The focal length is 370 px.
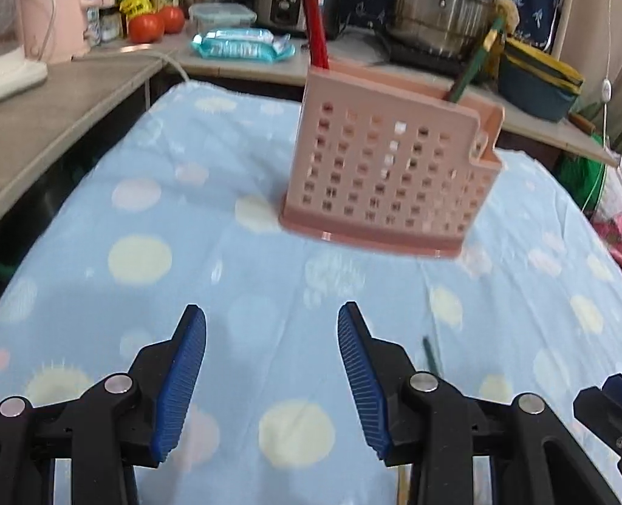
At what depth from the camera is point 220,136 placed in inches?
16.96

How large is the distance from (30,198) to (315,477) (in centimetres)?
36.4

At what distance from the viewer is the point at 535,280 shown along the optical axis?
349 mm

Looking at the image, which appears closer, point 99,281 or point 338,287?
point 99,281

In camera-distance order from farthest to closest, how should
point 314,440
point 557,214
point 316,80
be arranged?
point 557,214 > point 316,80 > point 314,440

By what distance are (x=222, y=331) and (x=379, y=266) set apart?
14.8 centimetres

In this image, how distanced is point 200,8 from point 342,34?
440 millimetres

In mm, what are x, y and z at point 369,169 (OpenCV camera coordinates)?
(48, -66, 292)

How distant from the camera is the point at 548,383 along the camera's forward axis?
0.261m

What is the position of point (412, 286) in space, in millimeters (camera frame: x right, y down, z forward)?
(89, 30, 317)

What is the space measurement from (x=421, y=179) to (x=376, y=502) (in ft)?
0.791

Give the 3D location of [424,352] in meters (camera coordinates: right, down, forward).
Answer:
(0.087, 0.077, 0.270)

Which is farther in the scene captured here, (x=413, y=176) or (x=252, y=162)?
(x=252, y=162)

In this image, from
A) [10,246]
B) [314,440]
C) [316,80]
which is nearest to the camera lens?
[314,440]

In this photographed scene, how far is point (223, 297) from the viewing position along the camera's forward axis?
272 millimetres

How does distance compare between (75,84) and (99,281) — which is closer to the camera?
(99,281)

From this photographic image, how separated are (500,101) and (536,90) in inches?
3.96

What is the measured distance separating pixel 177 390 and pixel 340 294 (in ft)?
0.719

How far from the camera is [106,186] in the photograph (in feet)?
1.078

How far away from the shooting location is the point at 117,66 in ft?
1.591

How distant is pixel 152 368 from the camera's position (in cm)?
8.4

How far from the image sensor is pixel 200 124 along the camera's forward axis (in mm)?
448

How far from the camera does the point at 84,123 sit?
0.351 metres
